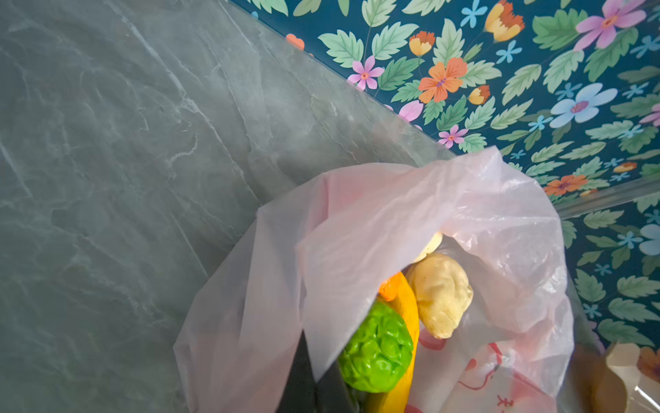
Question: Which is at a greater distance from the camera, point (170,379) or point (542,161)?
Answer: Point (542,161).

Question: What's the range from the camera to point (481,158)?
Answer: 159 mm.

Question: Depth to point (448,389), please.
Answer: 210 mm.

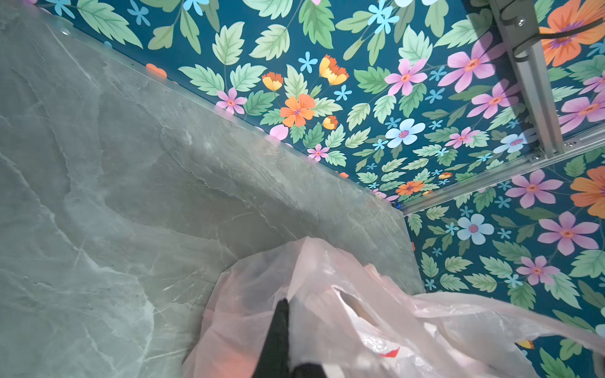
Question: Which is at a greater distance from the camera, point (535,79) or point (81,234)?
Answer: Point (535,79).

Question: What's the range from the camera to point (198,136)?
Answer: 360 mm.

Question: Depth to point (362,130), please.
Answer: 506 mm.

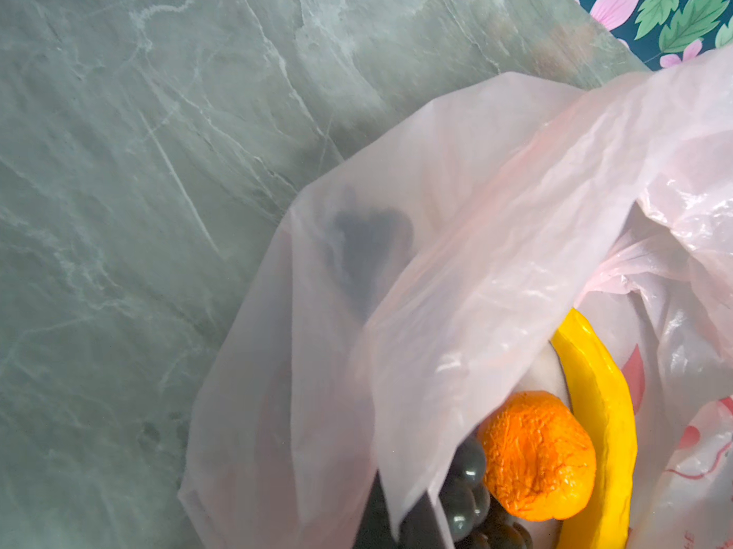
Question: What's the range from the camera to point (574,496)?
Answer: 150 mm.

Question: Depth to point (225,101), please.
Answer: 176 mm.

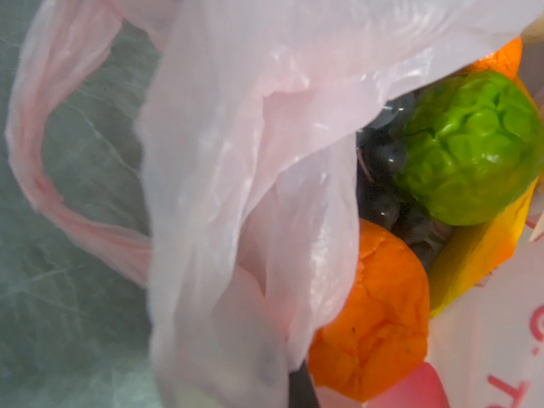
Question: What's the range from the camera to point (393,267)?
Answer: 117 mm.

Question: Depth to point (108,363), please.
Answer: 132 mm.

